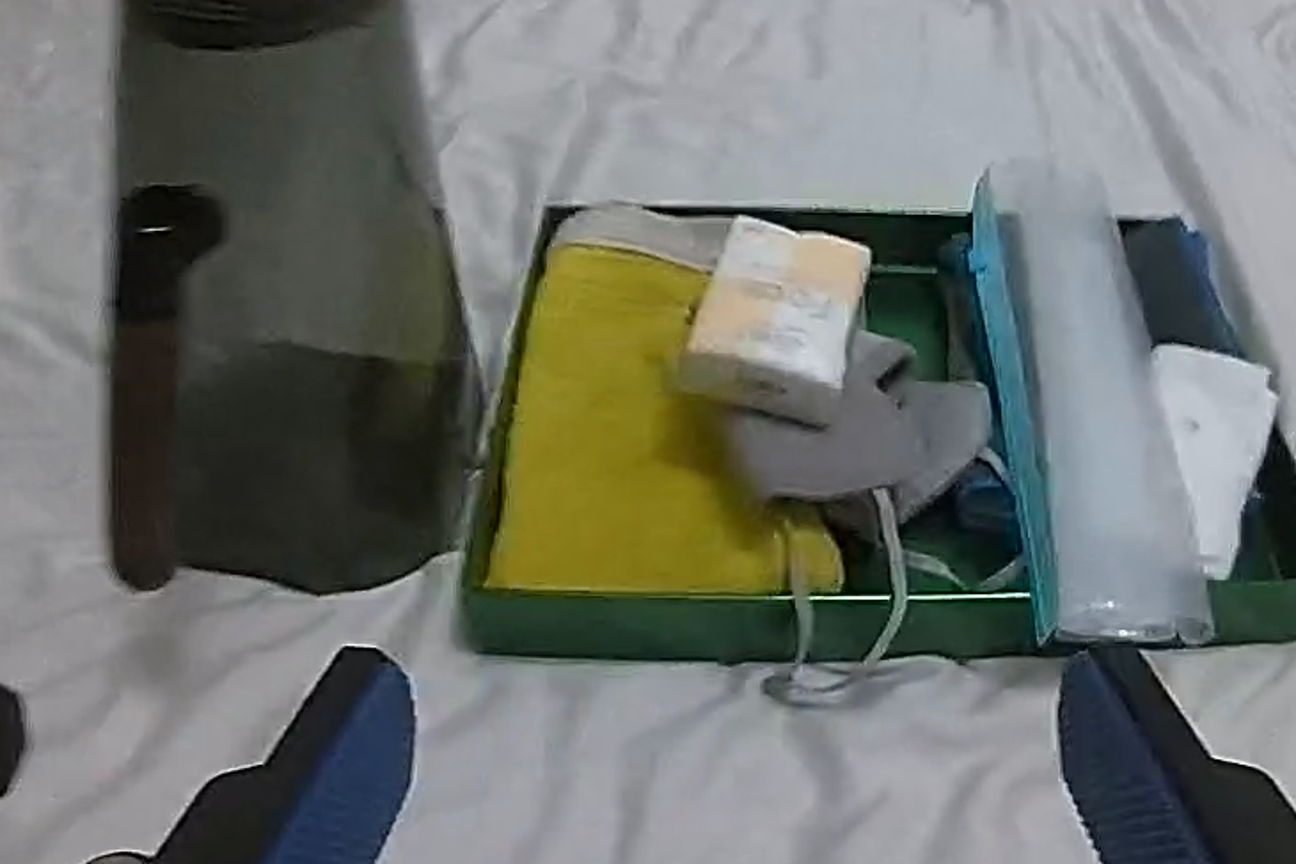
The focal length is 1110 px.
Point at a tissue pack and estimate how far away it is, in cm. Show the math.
Pixel: (782, 316)
Edge pixels: (698, 303), (850, 338)
Size in the image = √((850 - 698)² + (338 - 303)²) = 156 px
Real size ≈ 5.0 cm
Depth = focal length × real size / size in the image = 1110 × 5.0 / 156 = 35.6 cm
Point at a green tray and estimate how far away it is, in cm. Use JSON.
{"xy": [897, 630], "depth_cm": 30.7}
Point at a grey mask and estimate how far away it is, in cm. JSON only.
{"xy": [861, 432], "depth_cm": 34.9}
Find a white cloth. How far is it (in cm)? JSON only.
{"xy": [1208, 432], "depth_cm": 35.6}
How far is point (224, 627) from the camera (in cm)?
31.8
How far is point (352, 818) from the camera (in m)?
0.09
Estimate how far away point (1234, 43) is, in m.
0.67
